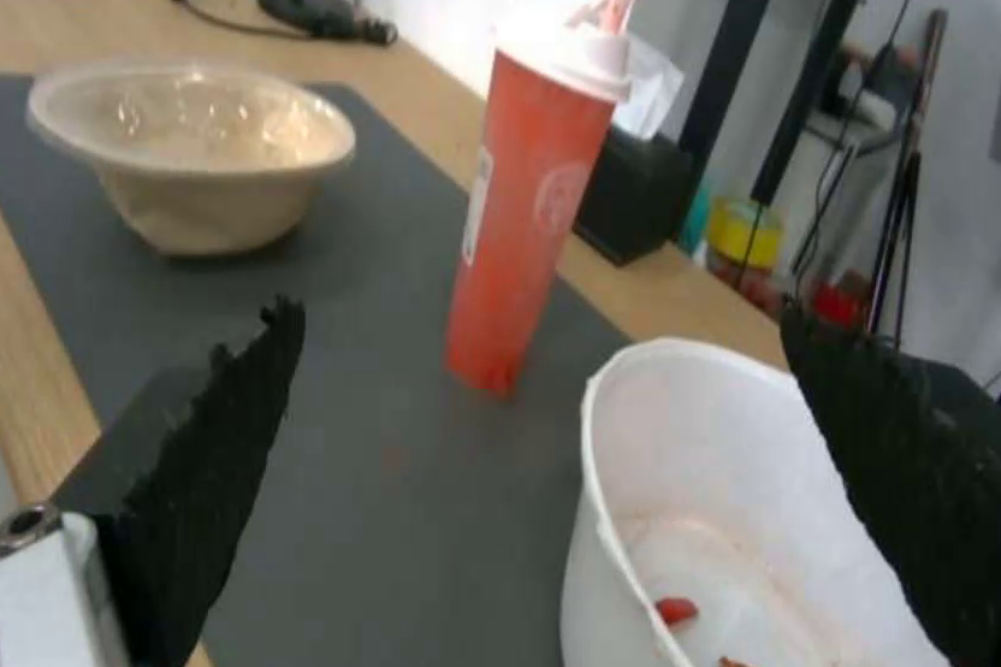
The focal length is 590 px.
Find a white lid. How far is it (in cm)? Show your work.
Pixel: (582, 58)
Endpoints: (498, 35), (625, 70)
Size in the image = √((625 - 498)² + (70 - 35)²) = 132 px
Real size ≈ 7.4 cm
Distance from the camera = focal length × real size / size in the image = 590 × 7.4 / 132 = 33.1 cm
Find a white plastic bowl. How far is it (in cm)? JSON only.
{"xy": [715, 503], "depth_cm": 36.5}
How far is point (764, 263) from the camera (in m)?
0.93
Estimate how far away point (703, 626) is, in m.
0.34
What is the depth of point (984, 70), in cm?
219.6
